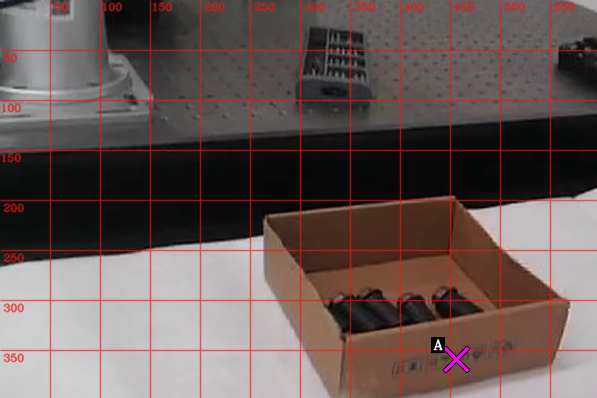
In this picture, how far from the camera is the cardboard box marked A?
Around 0.448 m.

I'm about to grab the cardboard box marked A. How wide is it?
Around 0.161 m.

